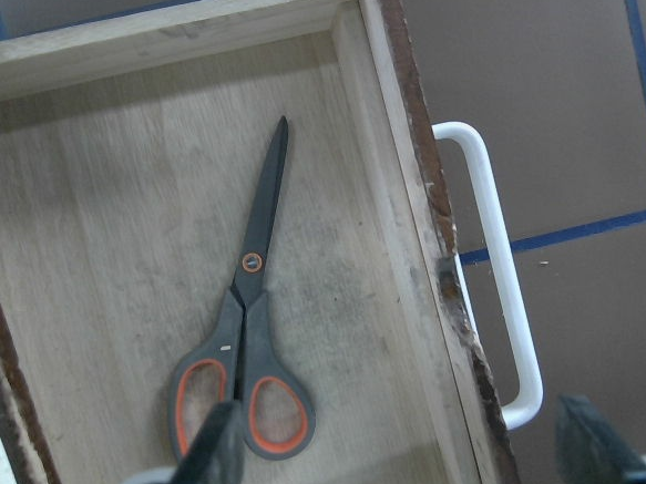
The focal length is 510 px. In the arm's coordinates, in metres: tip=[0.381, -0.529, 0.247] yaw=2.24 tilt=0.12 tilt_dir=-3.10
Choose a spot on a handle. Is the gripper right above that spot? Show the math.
Handle: at (521, 411)
Going straight down, the gripper lands at: (363, 326)
Gap right in the picture: about 0.081 m
Gap up in the picture: about -0.042 m
Picture right, in the arm's axes = (cos(yaw), sin(yaw)) = (cos(2.24), sin(2.24)) = (-0.620, 0.784)
Picture up, in the arm's axes = (-sin(yaw), cos(yaw)) = (-0.784, -0.620)
Move = gap right * picture right + gap up * picture up = 0.081 * (-0.620, 0.784) + (-0.042) * (-0.784, -0.620) = (-0.017, 0.090) m
New position = tip + move = (0.381, -0.529) + (-0.017, 0.090) = (0.364, -0.439) m
Distance to move = sqrt((-0.017)^2 + 0.090^2) = 0.092 m
Lined up (within 0.02 m)? 0.092 >= 0.02, so no
